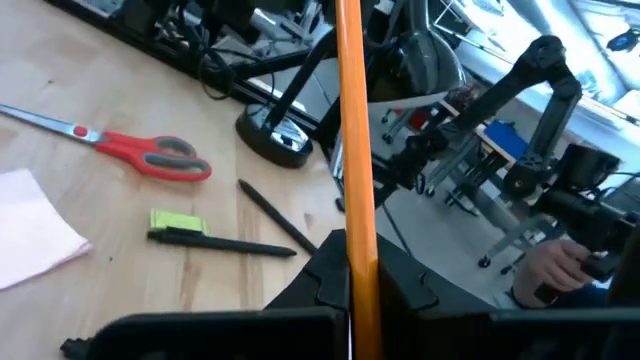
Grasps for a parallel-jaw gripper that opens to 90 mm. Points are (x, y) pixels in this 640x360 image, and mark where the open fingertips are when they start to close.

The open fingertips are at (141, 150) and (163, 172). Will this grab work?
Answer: No

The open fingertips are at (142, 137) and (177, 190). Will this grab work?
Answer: Yes

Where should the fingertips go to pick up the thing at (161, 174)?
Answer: [[125, 132], [181, 192]]

